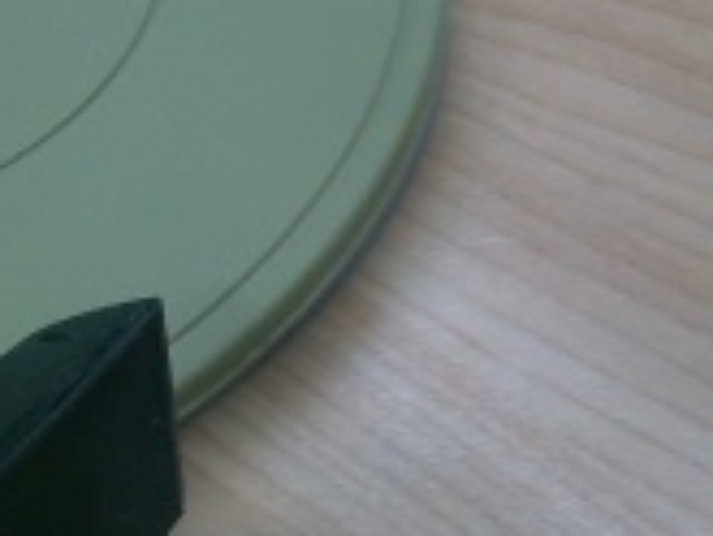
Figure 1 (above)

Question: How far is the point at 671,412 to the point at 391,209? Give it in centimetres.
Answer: Approximately 4.8 centimetres

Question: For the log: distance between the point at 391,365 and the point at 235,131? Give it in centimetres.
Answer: Approximately 3.8 centimetres

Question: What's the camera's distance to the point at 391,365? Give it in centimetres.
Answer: Approximately 12.4 centimetres

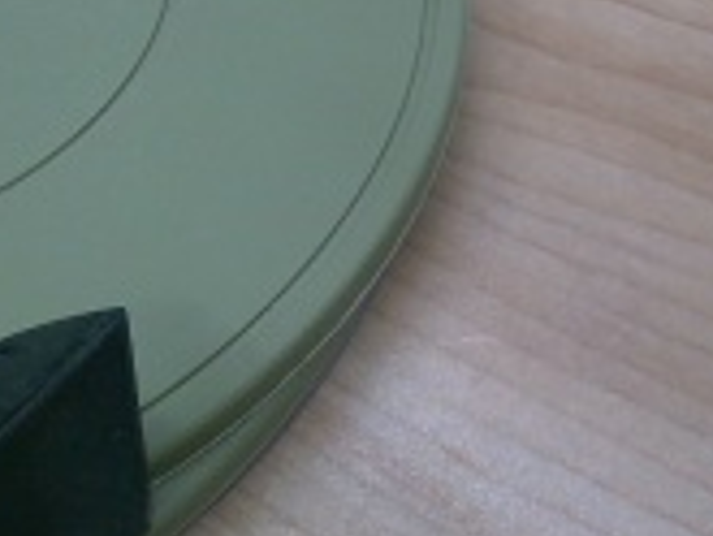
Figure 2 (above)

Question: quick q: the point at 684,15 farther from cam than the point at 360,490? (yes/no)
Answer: Yes

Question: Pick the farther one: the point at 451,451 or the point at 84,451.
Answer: The point at 451,451

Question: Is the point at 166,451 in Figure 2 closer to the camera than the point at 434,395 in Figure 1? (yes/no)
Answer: Yes

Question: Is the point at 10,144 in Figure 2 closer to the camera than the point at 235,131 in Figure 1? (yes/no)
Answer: Yes

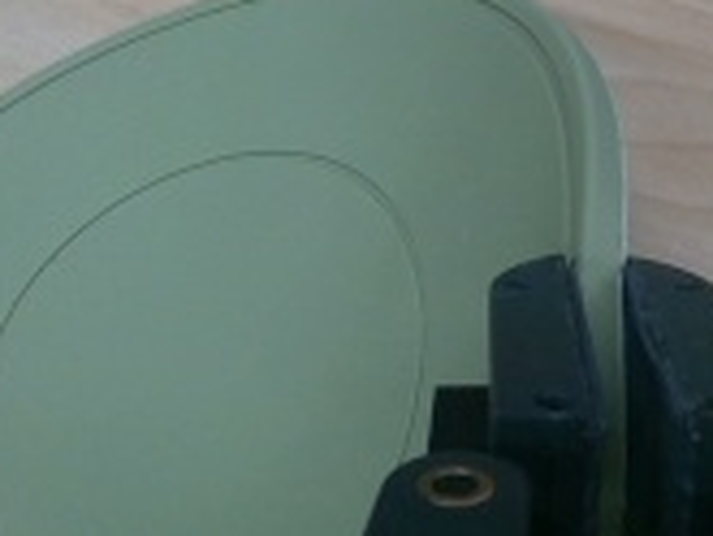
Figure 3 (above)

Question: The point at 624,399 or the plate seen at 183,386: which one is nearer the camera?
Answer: The point at 624,399

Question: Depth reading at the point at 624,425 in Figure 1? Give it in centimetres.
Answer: Approximately 11.6 centimetres

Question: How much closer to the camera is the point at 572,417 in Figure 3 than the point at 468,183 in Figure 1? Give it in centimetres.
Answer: 6.1 centimetres

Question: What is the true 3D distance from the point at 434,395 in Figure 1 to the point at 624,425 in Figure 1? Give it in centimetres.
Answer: Approximately 2.5 centimetres

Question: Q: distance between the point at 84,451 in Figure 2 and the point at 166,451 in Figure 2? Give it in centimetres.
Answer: Approximately 1.6 centimetres

